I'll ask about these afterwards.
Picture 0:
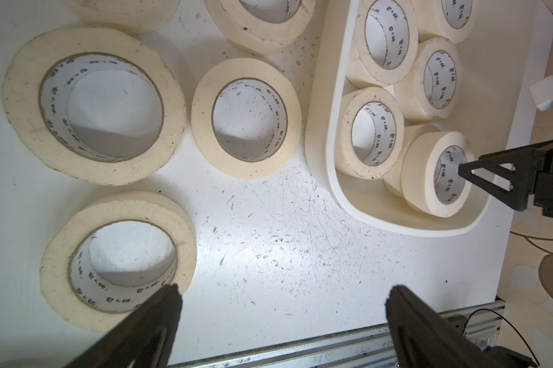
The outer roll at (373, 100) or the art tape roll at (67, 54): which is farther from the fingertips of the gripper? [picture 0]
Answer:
outer roll
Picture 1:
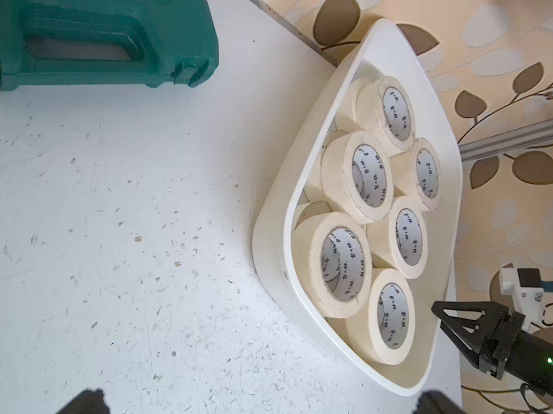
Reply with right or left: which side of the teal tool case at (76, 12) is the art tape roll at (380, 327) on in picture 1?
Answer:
right
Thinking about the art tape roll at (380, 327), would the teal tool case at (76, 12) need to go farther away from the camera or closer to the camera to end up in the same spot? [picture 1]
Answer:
farther
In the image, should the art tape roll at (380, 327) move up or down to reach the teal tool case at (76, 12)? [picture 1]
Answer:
up
